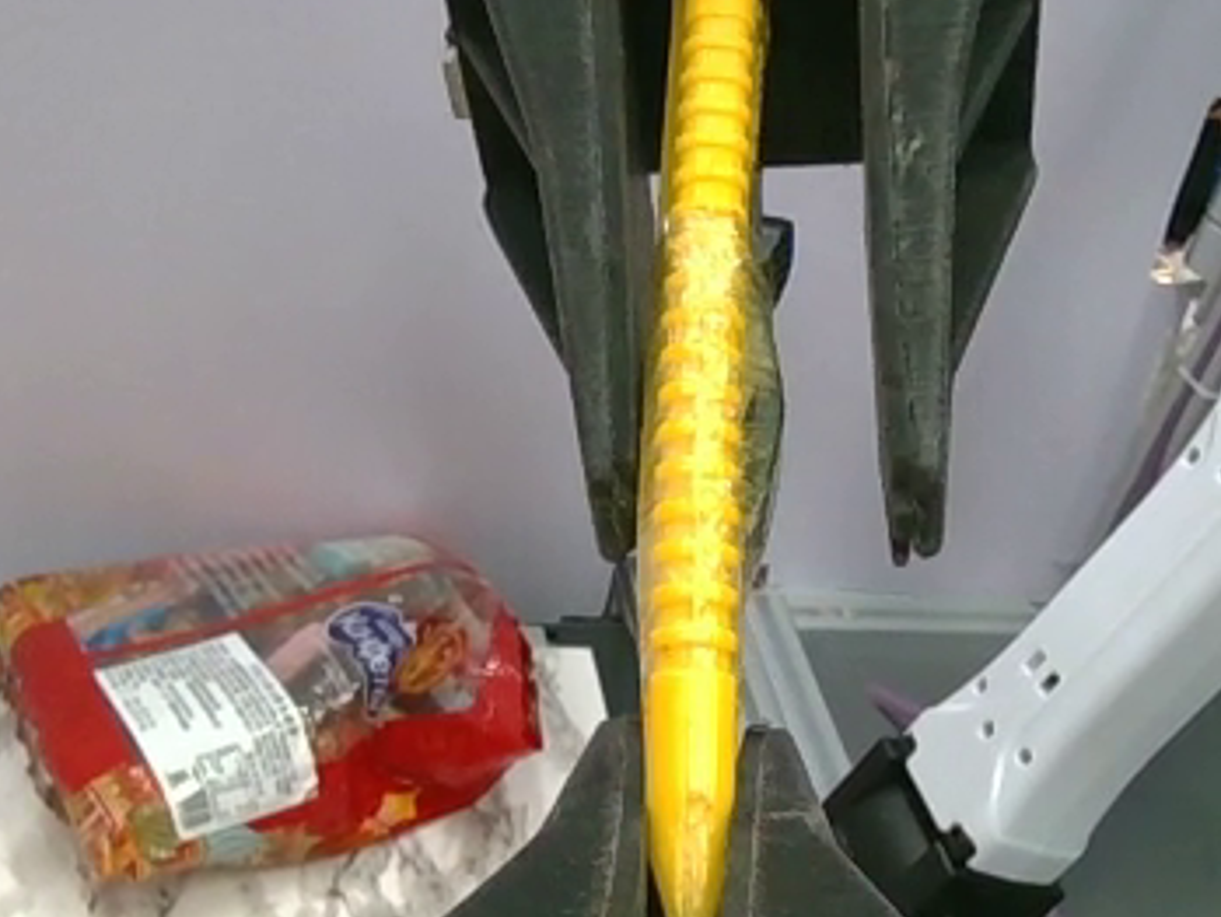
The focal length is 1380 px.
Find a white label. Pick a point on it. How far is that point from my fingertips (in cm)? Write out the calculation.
Where the fingertips would meet: pixel (702, 757), depth ≈ 14.9 cm
White label: pixel (218, 733), depth ≈ 54.0 cm
Ahead = object depth - fingertip depth = 54.0 - 14.9 = 39.1 cm
Right of the fingertips ≈ -20.8 cm
Down from the fingertips ≈ 4.0 cm
Distance = √(ahead² + right² + down²) = √(39.1² + (-20.8)² + 4.0²) = 44.5 cm
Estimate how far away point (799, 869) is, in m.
0.10
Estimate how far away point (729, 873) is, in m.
0.10
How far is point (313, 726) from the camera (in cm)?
56.0
